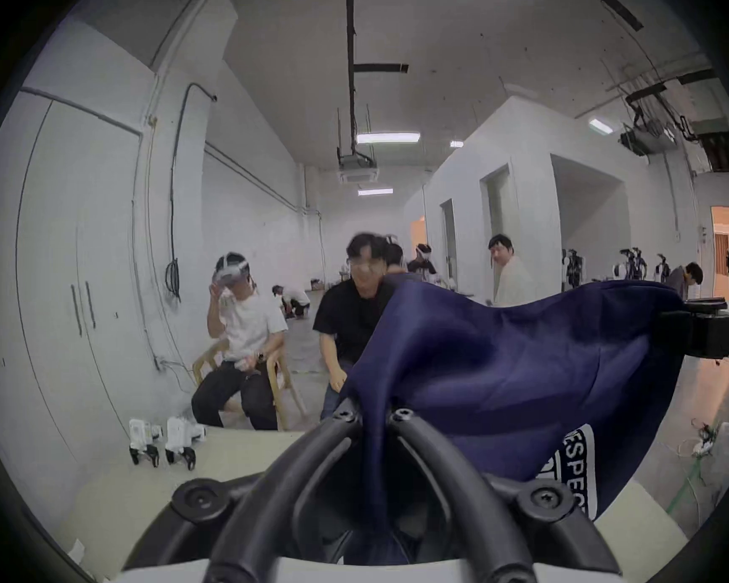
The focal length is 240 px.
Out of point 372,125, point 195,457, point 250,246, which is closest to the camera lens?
point 195,457

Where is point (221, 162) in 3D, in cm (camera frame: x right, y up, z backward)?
(-251.6, 229.5, -334.9)

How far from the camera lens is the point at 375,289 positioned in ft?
3.816

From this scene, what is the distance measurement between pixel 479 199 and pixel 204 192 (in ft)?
13.978

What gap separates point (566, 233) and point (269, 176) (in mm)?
7247

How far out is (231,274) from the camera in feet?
4.119

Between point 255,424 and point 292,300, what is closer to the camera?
point 255,424

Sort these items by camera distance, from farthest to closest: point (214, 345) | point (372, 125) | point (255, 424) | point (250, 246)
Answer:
point (372, 125)
point (250, 246)
point (214, 345)
point (255, 424)

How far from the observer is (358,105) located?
5.213 meters

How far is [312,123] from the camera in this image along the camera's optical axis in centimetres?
579.6

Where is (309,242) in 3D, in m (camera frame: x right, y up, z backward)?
(-2.017, 1.787, -8.524)

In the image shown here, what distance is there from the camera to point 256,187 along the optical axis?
16.192 ft

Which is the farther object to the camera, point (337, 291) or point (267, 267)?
point (267, 267)

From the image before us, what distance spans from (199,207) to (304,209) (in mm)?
6722

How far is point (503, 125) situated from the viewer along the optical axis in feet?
7.394

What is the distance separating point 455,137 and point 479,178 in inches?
206.14

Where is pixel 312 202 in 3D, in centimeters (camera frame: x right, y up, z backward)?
(-191.4, 327.4, -835.2)

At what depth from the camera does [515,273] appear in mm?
1630

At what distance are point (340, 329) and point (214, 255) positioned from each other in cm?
316.8

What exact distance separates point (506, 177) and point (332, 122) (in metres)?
5.410

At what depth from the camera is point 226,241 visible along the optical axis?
3698 mm

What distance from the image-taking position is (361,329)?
1176 millimetres

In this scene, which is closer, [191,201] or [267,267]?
[191,201]
